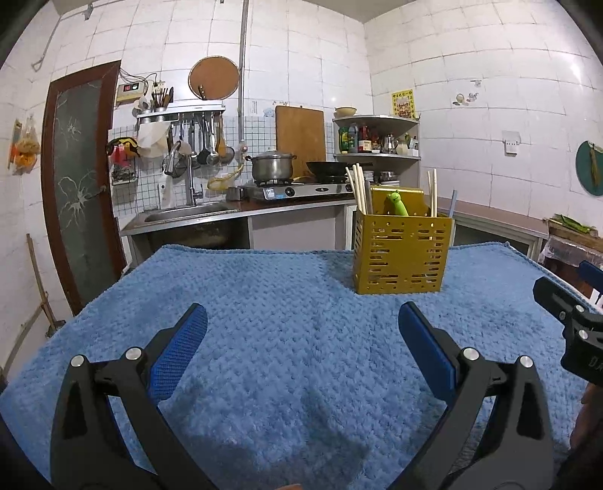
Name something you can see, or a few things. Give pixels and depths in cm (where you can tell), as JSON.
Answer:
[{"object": "pot", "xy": [272, 166], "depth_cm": 125.8}, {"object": "blue towel", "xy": [283, 309], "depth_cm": 32.3}, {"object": "sink", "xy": [189, 213]}, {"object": "green frog-headed utensil", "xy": [396, 203], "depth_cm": 36.7}, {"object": "brown door", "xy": [75, 181]}, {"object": "yellow perforated utensil holder", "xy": [403, 254], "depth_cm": 33.2}]

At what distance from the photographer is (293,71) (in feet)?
4.99

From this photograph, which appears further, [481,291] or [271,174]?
[271,174]

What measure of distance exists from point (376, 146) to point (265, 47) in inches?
48.63

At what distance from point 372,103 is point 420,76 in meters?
0.63

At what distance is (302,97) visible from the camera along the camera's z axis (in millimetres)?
1627

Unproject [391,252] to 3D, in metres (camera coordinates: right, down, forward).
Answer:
(0.136, 0.019, 0.333)

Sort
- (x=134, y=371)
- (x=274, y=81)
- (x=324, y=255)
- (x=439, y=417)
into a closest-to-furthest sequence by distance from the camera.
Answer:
(x=134, y=371) < (x=439, y=417) < (x=324, y=255) < (x=274, y=81)

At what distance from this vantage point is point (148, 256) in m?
0.93

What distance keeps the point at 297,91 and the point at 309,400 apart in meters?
1.95

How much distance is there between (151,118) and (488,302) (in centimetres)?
169.5

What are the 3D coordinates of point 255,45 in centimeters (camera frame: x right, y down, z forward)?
(-35.1, -150.9, 130.0)

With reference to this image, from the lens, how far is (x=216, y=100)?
130.0 centimetres

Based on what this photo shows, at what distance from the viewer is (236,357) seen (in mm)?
227

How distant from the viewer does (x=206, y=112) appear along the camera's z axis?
49.08 inches

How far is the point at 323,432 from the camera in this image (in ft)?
0.46

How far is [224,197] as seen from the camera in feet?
5.04

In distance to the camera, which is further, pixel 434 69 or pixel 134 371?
pixel 434 69
